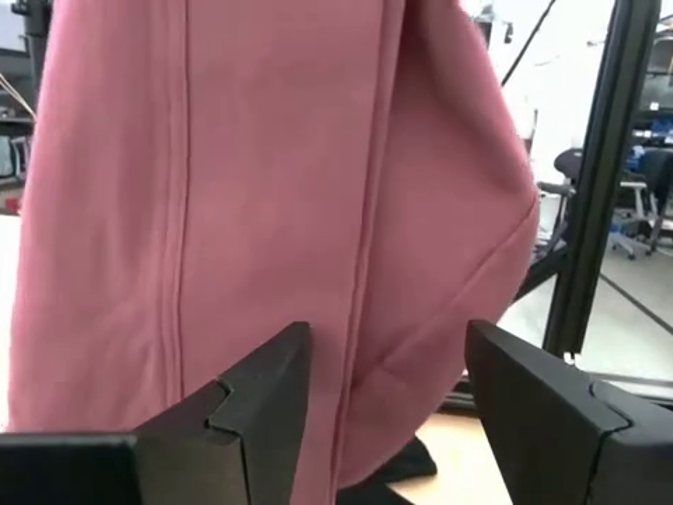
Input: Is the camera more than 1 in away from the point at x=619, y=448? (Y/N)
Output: Y.
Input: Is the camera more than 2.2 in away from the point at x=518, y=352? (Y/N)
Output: Y.
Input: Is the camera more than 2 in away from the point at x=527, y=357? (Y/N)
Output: Y.
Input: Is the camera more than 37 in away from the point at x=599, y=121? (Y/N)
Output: N.
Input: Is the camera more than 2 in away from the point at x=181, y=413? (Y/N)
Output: Y.
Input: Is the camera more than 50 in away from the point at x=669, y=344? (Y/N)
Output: Y.
